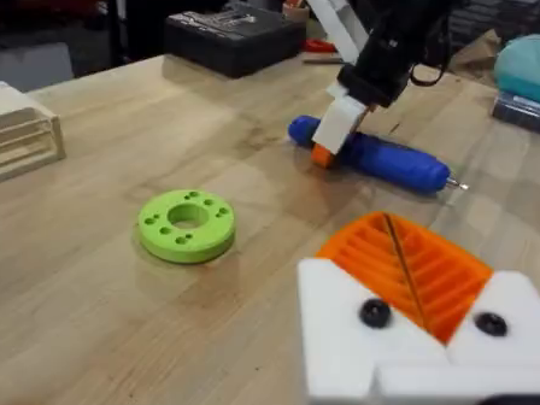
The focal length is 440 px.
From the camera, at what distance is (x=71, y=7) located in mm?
1435

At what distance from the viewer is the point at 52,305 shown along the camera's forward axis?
336 mm

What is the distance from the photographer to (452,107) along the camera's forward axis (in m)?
0.76

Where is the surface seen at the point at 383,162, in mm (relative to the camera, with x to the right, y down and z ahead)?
(135, -48, 517)

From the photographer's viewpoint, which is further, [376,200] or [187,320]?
[376,200]

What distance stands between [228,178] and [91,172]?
14.8 centimetres

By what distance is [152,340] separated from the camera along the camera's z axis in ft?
1.05

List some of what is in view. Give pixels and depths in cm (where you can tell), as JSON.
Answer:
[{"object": "blue screwdriver", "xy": [391, 160], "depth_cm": 51.3}, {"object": "lime-green ring disc", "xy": [187, 224]}]

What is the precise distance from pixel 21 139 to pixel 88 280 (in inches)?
7.61

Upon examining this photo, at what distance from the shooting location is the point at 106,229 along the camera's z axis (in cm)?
41.1

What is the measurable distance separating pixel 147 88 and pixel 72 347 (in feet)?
1.48

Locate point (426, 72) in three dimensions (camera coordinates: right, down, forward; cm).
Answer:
(31.8, -26.4, 89.3)

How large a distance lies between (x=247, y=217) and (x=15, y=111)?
26.6 centimetres

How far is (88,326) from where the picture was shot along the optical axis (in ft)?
1.07

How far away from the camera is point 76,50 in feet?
9.77

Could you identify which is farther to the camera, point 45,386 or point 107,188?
point 107,188

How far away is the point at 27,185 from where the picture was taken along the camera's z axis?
44.9 centimetres

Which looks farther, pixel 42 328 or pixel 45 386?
pixel 42 328
